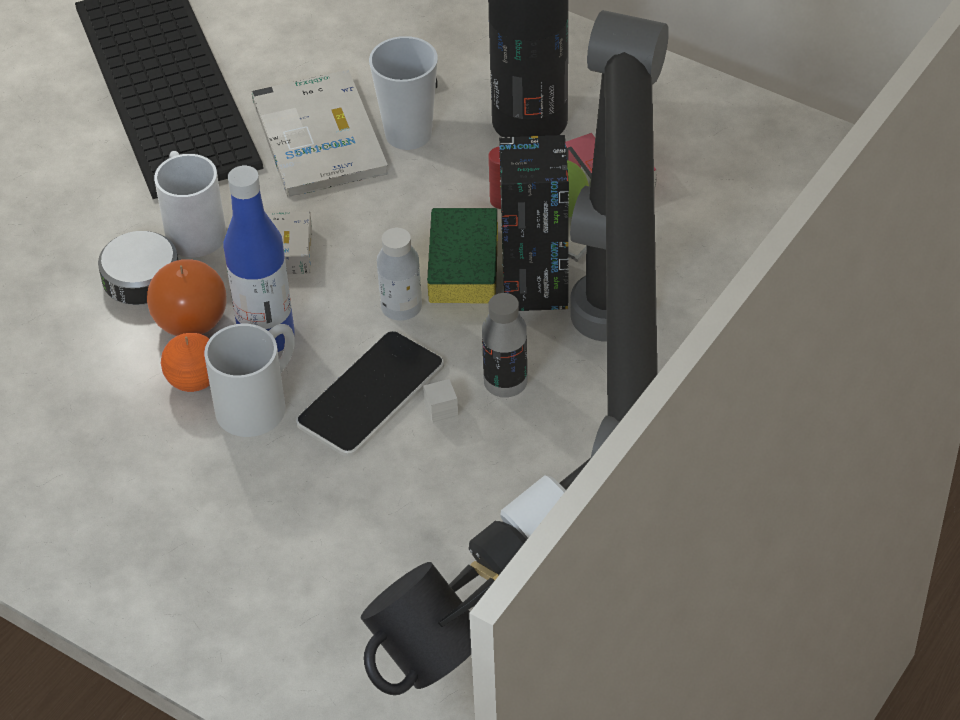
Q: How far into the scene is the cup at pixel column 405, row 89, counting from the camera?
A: About 2.44 m.
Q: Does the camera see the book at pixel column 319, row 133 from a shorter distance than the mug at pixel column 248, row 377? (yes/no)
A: No.
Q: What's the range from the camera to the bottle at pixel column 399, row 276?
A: About 2.30 m.
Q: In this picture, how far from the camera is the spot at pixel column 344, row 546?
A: About 2.15 m.
